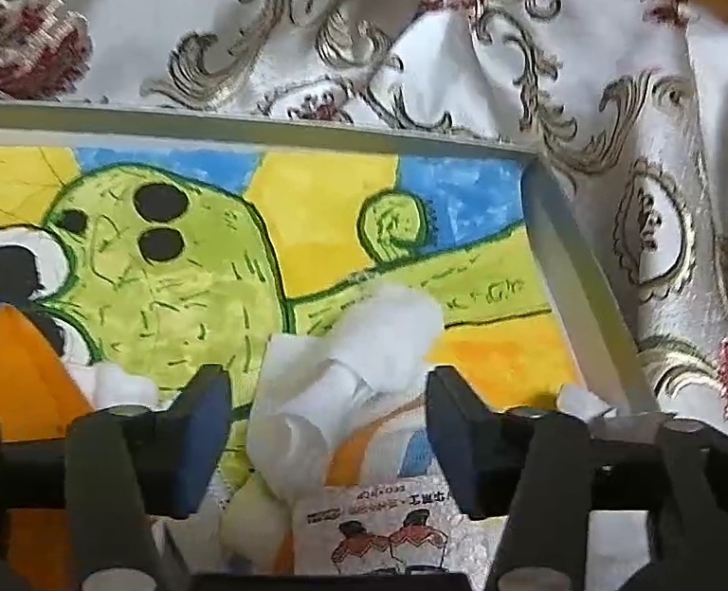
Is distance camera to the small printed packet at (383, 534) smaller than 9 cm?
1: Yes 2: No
2
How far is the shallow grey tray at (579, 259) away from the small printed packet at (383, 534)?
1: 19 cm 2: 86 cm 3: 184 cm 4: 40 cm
1
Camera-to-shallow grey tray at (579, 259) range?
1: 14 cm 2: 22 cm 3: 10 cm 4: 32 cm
4
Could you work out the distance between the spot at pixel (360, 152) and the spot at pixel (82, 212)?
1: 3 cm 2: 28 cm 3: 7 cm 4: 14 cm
4
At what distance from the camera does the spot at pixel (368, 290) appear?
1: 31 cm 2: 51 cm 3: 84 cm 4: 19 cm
1
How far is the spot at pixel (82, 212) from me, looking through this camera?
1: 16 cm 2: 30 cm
2
